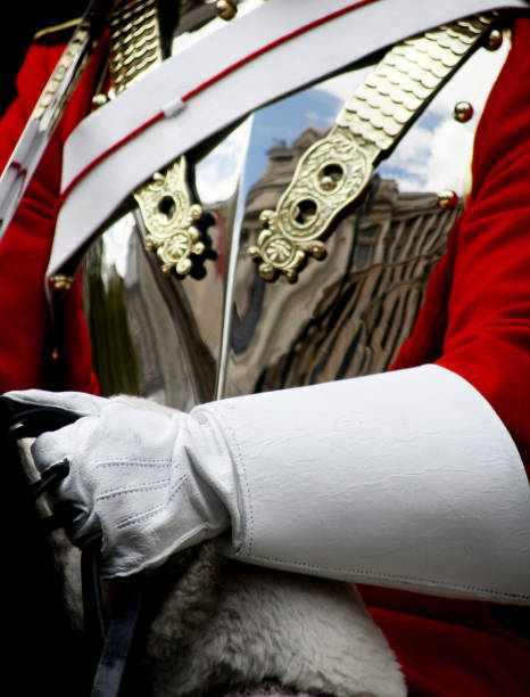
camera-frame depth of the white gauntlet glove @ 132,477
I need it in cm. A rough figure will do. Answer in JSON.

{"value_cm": 73}

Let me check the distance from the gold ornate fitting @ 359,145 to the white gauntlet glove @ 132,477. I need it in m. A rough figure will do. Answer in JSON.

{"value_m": 0.35}

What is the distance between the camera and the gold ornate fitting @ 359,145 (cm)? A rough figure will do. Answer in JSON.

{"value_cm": 96}

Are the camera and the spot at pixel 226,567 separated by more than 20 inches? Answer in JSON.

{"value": true}

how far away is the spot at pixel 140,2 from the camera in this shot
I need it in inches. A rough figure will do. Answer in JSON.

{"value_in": 43}

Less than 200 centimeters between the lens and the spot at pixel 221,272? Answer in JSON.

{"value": true}

